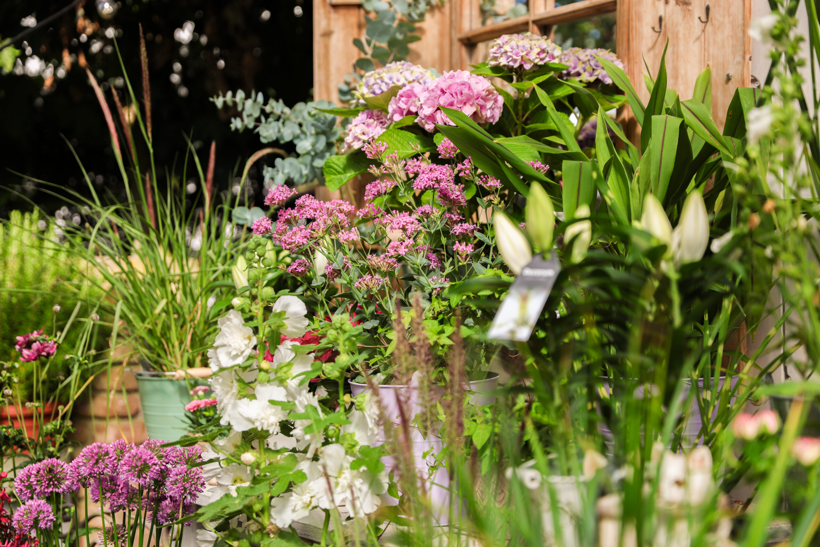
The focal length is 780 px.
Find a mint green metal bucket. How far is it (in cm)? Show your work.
Pixel: (163, 405)
Endpoints: (154, 372), (174, 440)
Apparent size = √((174 - 154)² + (440 - 372)²) = 71 px
Actual size ≈ 13.9 cm
Distance = focal length × actual size / apparent size = 780 × 13.9 / 71 = 152.7 cm
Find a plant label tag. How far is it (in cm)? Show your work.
Pixel: (525, 300)
Endpoints: (501, 339), (553, 253)
Apparent size = √((553 - 501)² + (339 - 253)²) = 100 px
Actual size ≈ 10.1 cm
Distance = focal length × actual size / apparent size = 780 × 10.1 / 100 = 78.8 cm
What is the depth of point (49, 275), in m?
1.872
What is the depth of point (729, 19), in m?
1.330
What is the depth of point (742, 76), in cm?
131.9
